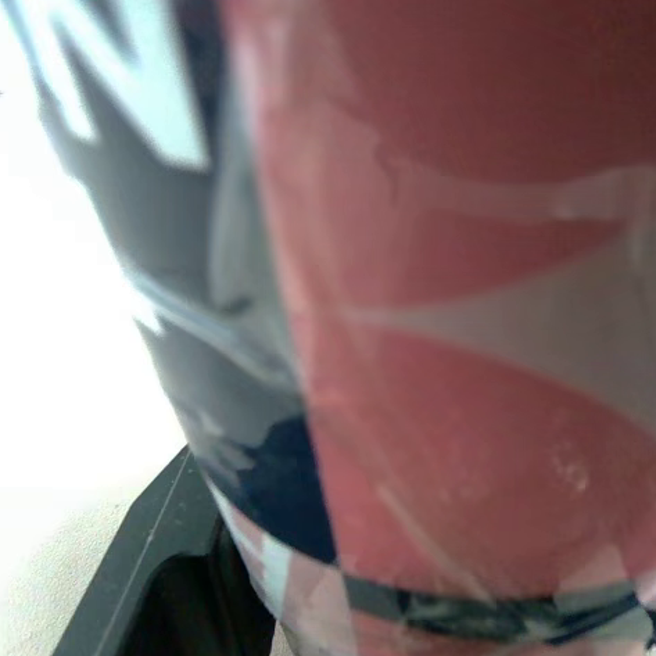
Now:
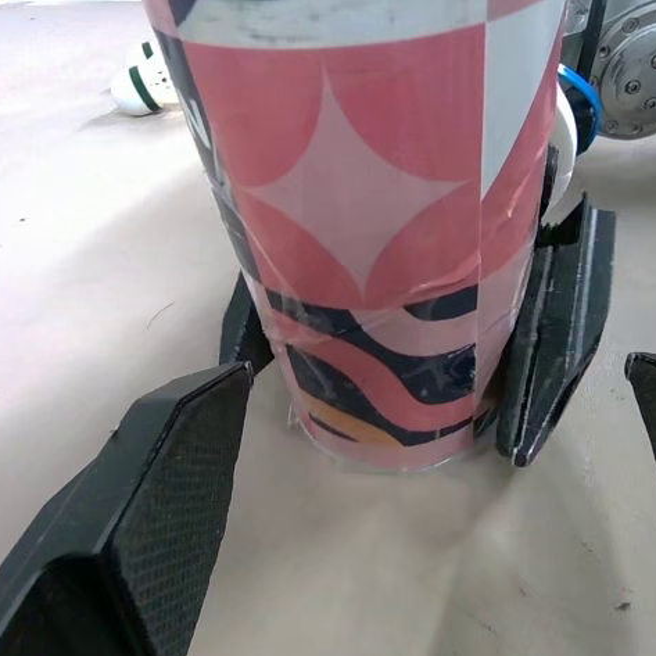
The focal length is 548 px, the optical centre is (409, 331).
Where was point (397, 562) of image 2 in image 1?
out of view
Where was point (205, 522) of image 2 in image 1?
on the gripper
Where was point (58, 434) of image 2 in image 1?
out of view
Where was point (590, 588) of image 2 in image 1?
out of view
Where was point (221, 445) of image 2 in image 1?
on the gripper
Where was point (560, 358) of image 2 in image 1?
moved
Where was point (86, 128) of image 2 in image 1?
out of view
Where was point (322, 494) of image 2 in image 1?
out of view
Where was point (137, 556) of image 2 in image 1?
on the gripper
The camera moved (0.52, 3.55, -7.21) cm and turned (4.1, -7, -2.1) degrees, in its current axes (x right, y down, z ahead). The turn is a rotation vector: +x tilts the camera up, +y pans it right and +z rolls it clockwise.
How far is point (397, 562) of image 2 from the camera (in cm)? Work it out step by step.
Same point in image 1: out of view, so can't triangulate
Depth ~ 11.4 cm
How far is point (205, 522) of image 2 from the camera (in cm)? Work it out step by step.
Same point in image 1: it moves with the camera, so can't triangulate
Depth ~ 8.0 cm
